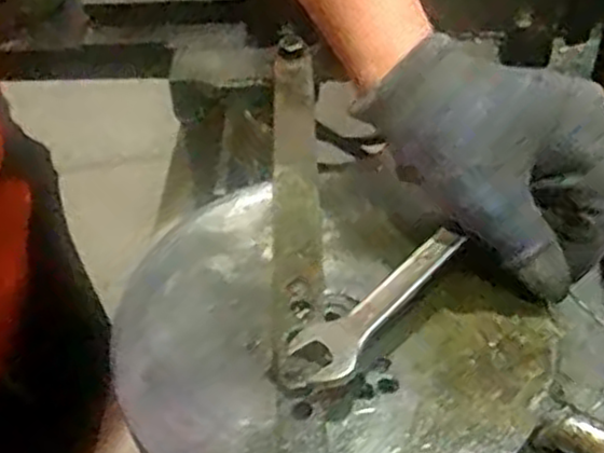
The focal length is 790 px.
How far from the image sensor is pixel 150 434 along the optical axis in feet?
0.999

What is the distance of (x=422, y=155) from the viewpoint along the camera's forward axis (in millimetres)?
325

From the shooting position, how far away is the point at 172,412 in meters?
0.312

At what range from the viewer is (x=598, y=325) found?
1.651 ft

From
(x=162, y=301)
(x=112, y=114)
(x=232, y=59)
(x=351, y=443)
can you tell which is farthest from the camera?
(x=112, y=114)

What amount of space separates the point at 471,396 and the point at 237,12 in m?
0.303

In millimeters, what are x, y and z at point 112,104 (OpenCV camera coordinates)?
(-448, -284, 1943)

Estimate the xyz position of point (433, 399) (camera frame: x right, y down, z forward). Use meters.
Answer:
(0.053, 0.070, 0.309)

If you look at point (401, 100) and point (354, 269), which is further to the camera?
point (354, 269)

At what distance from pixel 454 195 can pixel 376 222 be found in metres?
0.064

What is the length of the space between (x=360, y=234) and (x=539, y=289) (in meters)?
0.088

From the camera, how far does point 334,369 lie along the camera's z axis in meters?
0.295

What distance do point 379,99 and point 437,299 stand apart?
89mm

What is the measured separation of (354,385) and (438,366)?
0.036 metres

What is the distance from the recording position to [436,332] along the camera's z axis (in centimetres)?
33.4

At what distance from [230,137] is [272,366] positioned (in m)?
0.184

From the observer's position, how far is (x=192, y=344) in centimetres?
33.7

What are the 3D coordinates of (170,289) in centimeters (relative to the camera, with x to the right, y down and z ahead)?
(-5.9, 2.9, 35.9)

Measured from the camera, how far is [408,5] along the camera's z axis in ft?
1.081

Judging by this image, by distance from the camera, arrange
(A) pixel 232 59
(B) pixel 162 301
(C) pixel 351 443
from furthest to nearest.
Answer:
(A) pixel 232 59
(B) pixel 162 301
(C) pixel 351 443

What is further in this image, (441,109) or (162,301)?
(162,301)

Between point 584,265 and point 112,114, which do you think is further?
point 112,114

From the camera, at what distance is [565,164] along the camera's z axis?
1.019 ft
